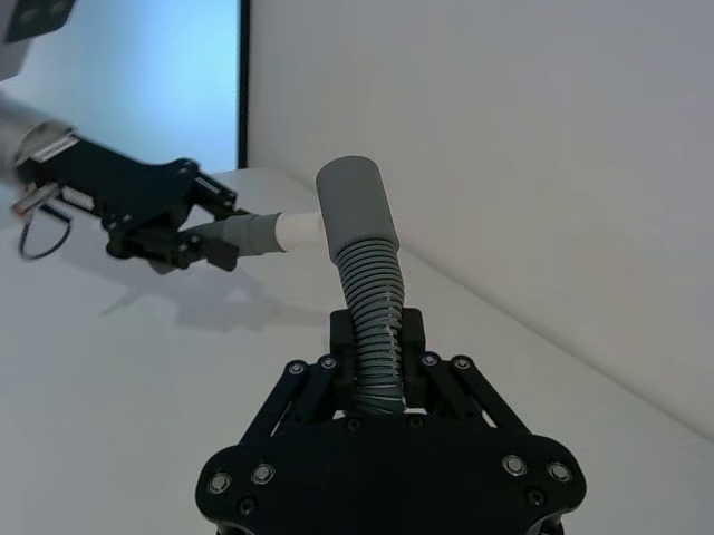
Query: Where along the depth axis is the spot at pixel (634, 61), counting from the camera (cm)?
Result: Maybe 34.3 cm.
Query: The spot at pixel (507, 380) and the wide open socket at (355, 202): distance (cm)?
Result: Somewhere around 29.7 cm.
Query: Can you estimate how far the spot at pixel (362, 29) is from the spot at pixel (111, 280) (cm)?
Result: I get 44.4 cm.
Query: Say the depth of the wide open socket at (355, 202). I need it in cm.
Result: That's 17.4 cm.
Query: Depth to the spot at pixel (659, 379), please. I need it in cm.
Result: 39.4 cm, roughly.
